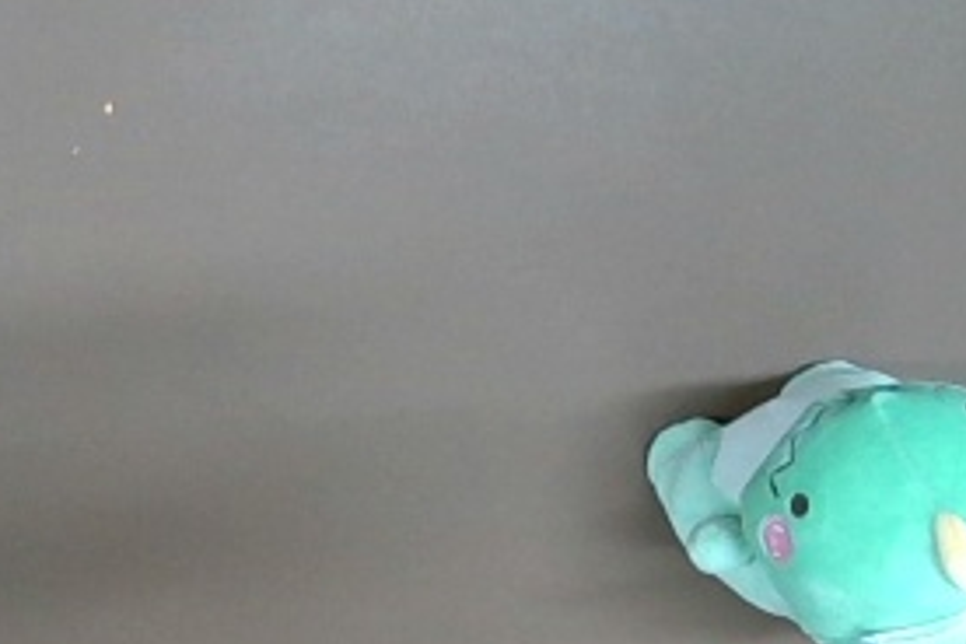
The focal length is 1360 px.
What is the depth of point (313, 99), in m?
0.58
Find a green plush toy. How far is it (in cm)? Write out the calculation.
Position in the image: (866, 505)
Edges: (801, 625), (965, 390)
Size in the image = √((965 − 801)² + (625 − 390)²) = 287 px
True size ≈ 9.7 cm
Distance from the camera = focal length × true size / size in the image = 1360 × 9.7 / 287 = 46.0 cm
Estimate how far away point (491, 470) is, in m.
0.61
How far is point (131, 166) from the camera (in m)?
0.58
